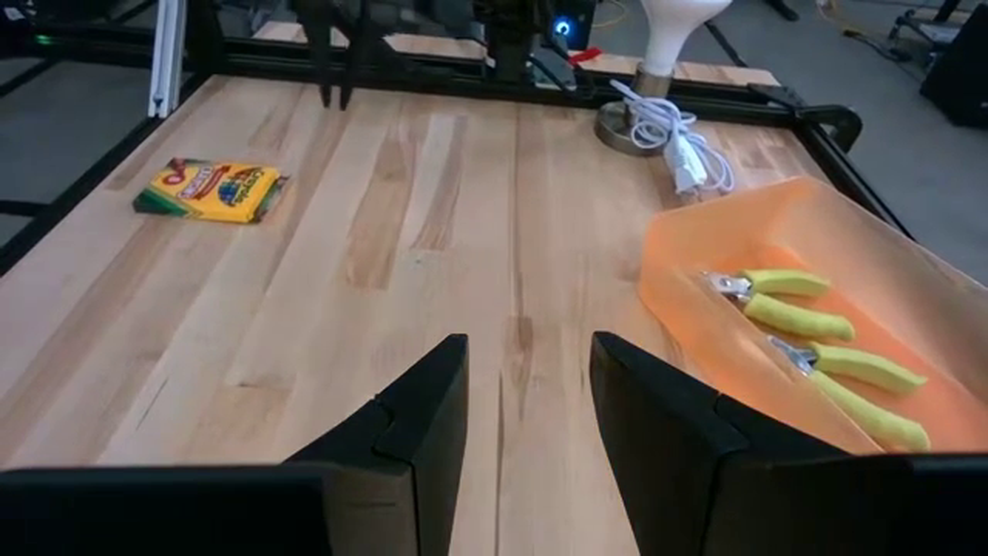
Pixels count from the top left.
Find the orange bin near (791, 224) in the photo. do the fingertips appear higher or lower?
The fingertips are lower in the photo.
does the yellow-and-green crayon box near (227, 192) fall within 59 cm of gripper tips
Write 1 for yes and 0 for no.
1
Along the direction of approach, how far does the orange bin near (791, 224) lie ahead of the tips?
0.327 m or so.
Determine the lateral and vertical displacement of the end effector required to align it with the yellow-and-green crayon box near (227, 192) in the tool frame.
It's 0.238 m left and 0.032 m down in the gripper's frame.
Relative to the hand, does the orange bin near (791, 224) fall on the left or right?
The orange bin near (791, 224)? right.
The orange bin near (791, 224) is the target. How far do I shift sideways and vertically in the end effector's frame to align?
Aligning the claw with the orange bin near (791, 224) in the gripper's frame takes 0.250 m right and 0.059 m down.
